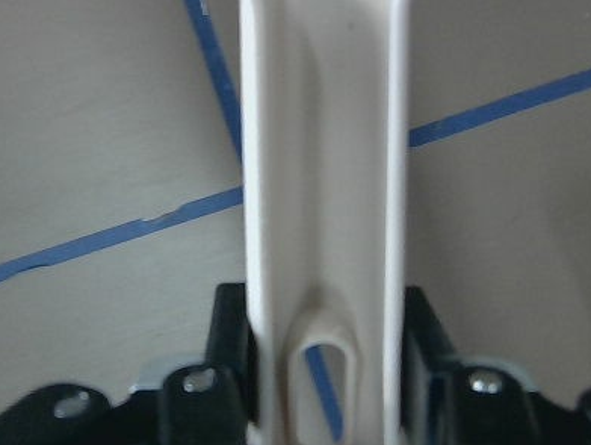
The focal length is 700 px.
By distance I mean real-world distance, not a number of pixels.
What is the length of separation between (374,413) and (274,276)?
0.04 m

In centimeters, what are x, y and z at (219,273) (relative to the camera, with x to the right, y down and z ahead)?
(-4.0, 2.7, 37.0)

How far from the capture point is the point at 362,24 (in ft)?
0.45

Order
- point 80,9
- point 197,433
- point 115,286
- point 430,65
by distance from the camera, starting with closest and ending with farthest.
point 197,433 < point 80,9 < point 430,65 < point 115,286

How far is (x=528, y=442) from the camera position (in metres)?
0.10

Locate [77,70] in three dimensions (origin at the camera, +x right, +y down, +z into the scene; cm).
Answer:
(-10.6, -7.4, 33.2)

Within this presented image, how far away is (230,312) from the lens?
0.460ft

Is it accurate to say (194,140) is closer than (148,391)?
No

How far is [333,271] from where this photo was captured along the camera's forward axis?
150mm

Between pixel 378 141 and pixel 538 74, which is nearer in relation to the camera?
pixel 378 141

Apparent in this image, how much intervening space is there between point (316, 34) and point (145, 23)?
0.698 feet

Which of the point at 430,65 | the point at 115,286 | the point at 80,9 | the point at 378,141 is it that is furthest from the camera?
the point at 115,286

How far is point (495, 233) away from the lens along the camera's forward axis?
37.4 centimetres

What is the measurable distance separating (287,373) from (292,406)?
10 millimetres

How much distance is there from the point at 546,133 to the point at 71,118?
0.786 ft

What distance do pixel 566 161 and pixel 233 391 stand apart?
30.2cm

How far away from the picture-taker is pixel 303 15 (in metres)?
0.14

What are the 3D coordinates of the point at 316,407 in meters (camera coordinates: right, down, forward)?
(0.011, 0.097, 0.378)

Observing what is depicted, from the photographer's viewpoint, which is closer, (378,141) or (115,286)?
(378,141)

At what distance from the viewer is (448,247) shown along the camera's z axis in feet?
1.23

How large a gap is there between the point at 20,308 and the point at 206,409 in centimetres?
29.5

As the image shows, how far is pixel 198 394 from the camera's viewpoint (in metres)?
0.11

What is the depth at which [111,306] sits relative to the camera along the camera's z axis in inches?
14.58
